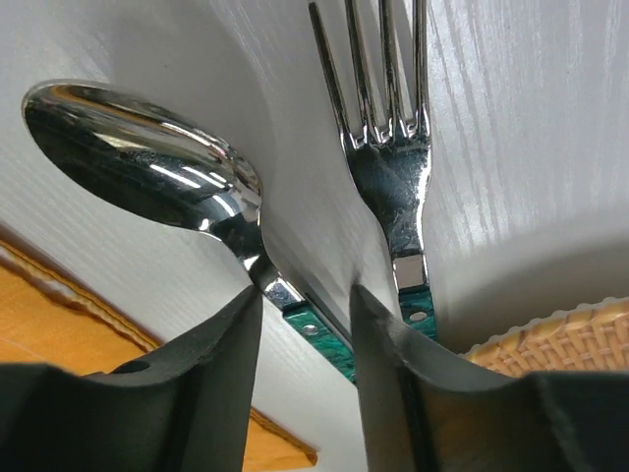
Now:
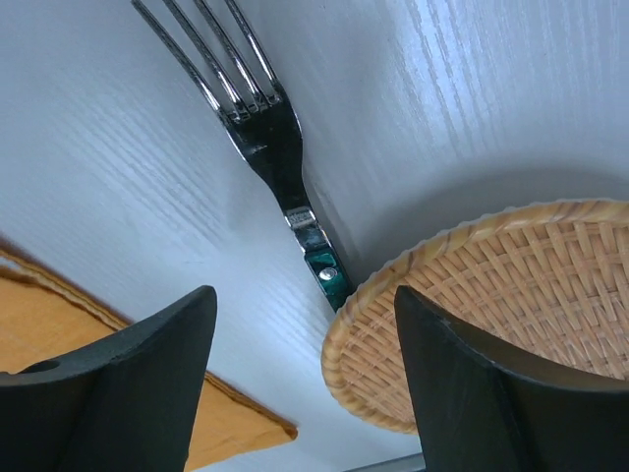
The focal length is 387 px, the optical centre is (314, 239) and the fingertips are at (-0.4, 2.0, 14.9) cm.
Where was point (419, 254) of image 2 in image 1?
[532, 333]
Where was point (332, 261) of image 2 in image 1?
[430, 305]
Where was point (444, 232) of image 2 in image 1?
[562, 314]
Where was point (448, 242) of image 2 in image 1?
[566, 324]
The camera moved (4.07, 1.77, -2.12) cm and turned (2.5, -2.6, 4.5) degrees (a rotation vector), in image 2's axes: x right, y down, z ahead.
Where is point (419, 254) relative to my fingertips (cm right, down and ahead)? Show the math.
Match in image 1: (532, 333)
Lens distortion: small
Without the rotation = (532, 333) rotated by (-2.5, 2.6, -4.5) degrees = (566, 335)
Shift in x = 566 - 419 = 147 px
Pixels from centre = 566 - 314 = 252 px
Depth = (focal length * move right - pixels from centre * move ahead) / shift = (387 * 4.07 - 252 * (-2.12)) / 147 = (1575.09 - (-534.24)) / 147 = 2109.33 / 147 = 14.3 cm
Right of the camera = (x - centre x) * depth / focal length = (419 - 314) * 14.3 / 387 = 3.9 cm
Down from the camera = (y - centre y) * depth / focal length = (254 - 239) * 14.3 / 387 = 0.6 cm
Offset = (right, down, depth) - fingertips = (3.9, 0.6, 14.3) - (-0.4, 2.0, 14.9) = (4.3, -1.4, -0.6) cm
Between the fingers? maybe
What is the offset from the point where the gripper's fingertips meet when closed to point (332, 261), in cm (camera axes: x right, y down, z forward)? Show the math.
Match in image 1: (430, 305)
Lens distortion: small
Without the rotation = (430, 305) rotated by (-2.5, 2.6, -4.5) degrees = (456, 313)
Shift in x = 456 - 332 = 124 px
Pixels from centre = 456 - 314 = 142 px
Depth = (focal length * move right - pixels from centre * move ahead) / shift = (387 * 4.07 - 142 * (-2.12)) / 124 = (1575.09 - (-301.04)) / 124 = 1876.13 / 124 = 15.1 cm
Right of the camera = (x - centre x) * depth / focal length = (332 - 314) * 15.1 / 387 = 0.7 cm
Down from the camera = (y - centre y) * depth / focal length = (261 - 239) * 15.1 / 387 = 0.9 cm
Offset = (right, down, depth) - fingertips = (0.7, 0.9, 15.1) - (-0.4, 2.0, 14.9) = (1.1, -1.1, 0.2) cm
Between the fingers? maybe
